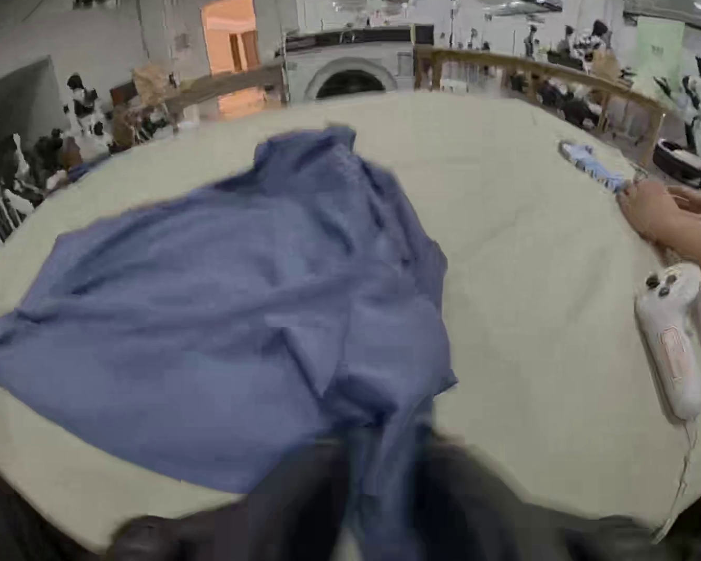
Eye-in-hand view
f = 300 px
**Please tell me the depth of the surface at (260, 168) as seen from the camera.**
Roughly 346 mm.

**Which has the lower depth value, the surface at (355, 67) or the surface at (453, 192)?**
The surface at (453, 192) is nearer the lens.

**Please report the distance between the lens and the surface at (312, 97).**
Approximately 1263 mm.

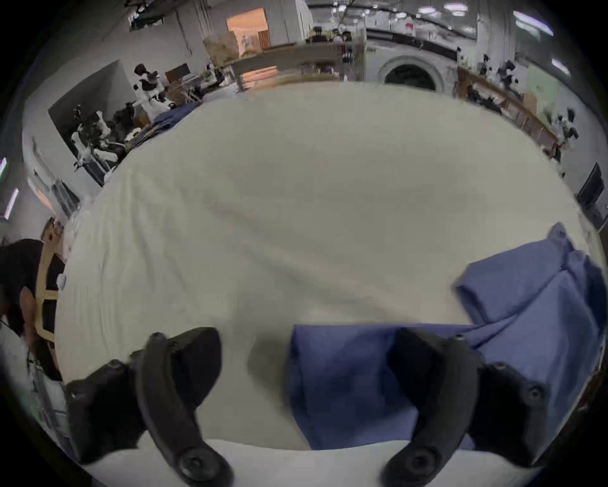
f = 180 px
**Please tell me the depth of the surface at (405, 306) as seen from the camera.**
Roughly 111 mm.

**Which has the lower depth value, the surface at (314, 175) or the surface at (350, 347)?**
The surface at (350, 347) is nearer the lens.

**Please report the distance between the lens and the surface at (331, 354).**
Approximately 101 mm.

